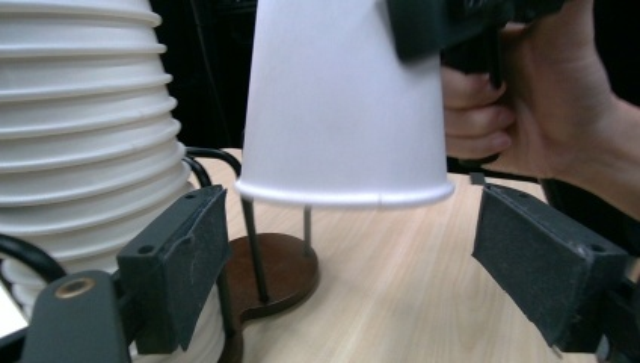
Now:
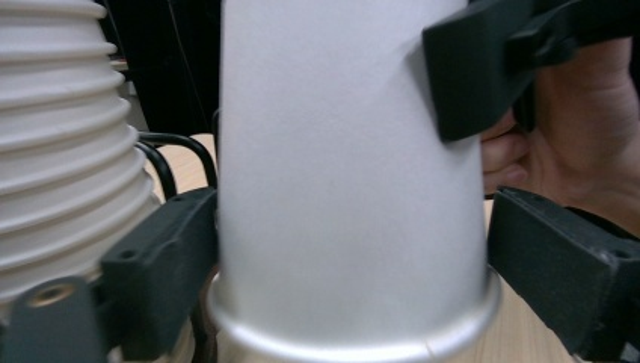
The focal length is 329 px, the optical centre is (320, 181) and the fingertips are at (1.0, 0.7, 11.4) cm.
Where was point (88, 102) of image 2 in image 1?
[152, 122]
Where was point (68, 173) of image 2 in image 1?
[134, 180]
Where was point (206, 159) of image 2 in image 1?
[236, 168]
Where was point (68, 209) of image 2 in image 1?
[132, 210]
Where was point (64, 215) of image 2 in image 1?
[128, 215]
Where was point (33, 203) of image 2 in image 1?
[107, 204]
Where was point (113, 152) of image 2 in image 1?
[167, 164]
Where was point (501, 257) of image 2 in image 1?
[488, 253]
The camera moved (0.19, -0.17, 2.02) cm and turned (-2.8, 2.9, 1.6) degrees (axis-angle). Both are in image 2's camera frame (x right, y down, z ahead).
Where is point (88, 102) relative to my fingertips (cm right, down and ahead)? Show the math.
Same point in image 1: (152, 122)
Lens distortion: small
Without the rotation = (152, 122) rotated by (2.8, -2.9, -1.6) degrees = (127, 108)
Disparity in x = 127 - 88 = 39 px
Pixels from centre = 127 - 320 = -193 px
Depth = (focal length * move right - pixels from centre * move ahead) / disparity = (329 * 0.19 - (-193) * 2.02) / 39 = (62.51 - (-389.86)) / 39 = 452.37 / 39 = 11.6 cm
Right of the camera = (x - centre x) * depth / focal length = (88 - 320) * 11.6 / 329 = -8.2 cm
Down from the camera = (y - centre y) * depth / focal length = (102 - 181) * 11.6 / 329 = -2.8 cm
Offset = (right, down, depth) - fingertips = (-8.2, -2.8, 11.6) - (1.0, 0.7, 11.4) = (-9.2, -3.5, 0.2) cm
Between the fingers? no
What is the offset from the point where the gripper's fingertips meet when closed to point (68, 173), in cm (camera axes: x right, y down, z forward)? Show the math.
Same point in image 1: (134, 180)
Lens distortion: small
Without the rotation = (134, 180) rotated by (2.8, -2.9, -1.6) degrees = (111, 169)
Disparity in x = 111 - 68 = 43 px
Pixels from centre = 111 - 320 = -209 px
Depth = (focal length * move right - pixels from centre * move ahead) / disparity = (329 * 0.19 - (-209) * 2.02) / 43 = (62.51 - (-422.18)) / 43 = 484.69 / 43 = 11.3 cm
Right of the camera = (x - centre x) * depth / focal length = (68 - 320) * 11.3 / 329 = -8.7 cm
Down from the camera = (y - centre y) * depth / focal length = (173 - 181) * 11.3 / 329 = -0.3 cm
Offset = (right, down, depth) - fingertips = (-8.7, -0.3, 11.3) - (1.0, 0.7, 11.4) = (-9.7, -1.0, -0.1) cm
Between the fingers? no
